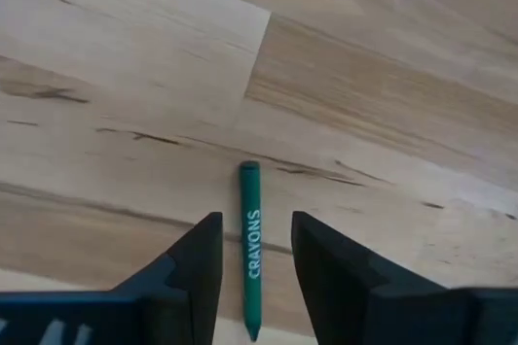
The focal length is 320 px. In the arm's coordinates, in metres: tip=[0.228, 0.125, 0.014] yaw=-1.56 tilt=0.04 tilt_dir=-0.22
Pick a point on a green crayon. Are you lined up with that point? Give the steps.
Green crayon: pixel (250, 242)
Spot straight below the gripper: (256, 199)
Offset right in the image ≈ -0.002 m
Offset up in the image ≈ -0.020 m
Image right, in the arm's axes = (cos(yaw), sin(yaw)) = (cos(-1.56), sin(-1.56)) = (0.011, -1.000)
Image up, in the arm's axes = (-sin(yaw), cos(yaw)) = (1.000, 0.011)
Move = offset right × image right + offset up × image up = -0.002 × (0.011, -1.000) + (-0.020) × (1.000, 0.011) = (-0.020, 0.002) m
Target = tip + move = (0.228, 0.125) + (-0.020, 0.002) = (0.208, 0.127) m
Length of the move = √((-0.020)² + 0.002²) = 0.02010 m
Lined up (within 0.02 m)? 0.02010 ≥ 0.02, so no
